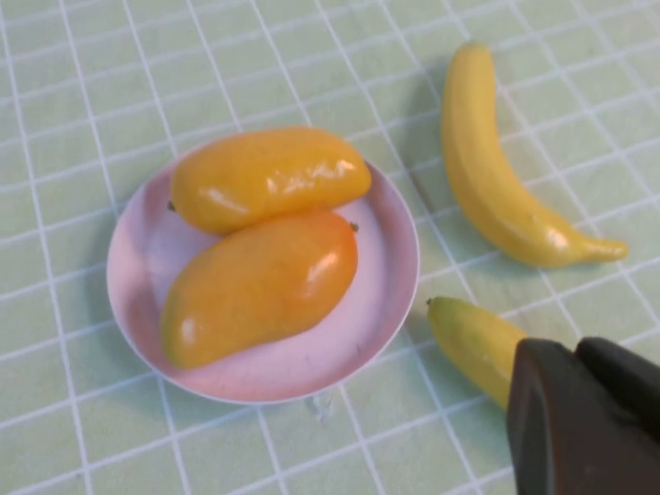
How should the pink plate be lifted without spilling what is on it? It should be kept level and raised slowly so that the items on it do not roll off.
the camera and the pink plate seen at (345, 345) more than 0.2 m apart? yes
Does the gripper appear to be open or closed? It appears nearly closed.
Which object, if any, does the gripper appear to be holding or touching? The gripper appears to be at the yellow-green, fruit-like object in the lower right, although the dark fingers hide whether it is firmly held.
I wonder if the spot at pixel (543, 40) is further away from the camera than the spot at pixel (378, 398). yes
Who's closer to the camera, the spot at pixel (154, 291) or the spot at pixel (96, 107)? the spot at pixel (154, 291)
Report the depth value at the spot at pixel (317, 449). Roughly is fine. 0.33 m
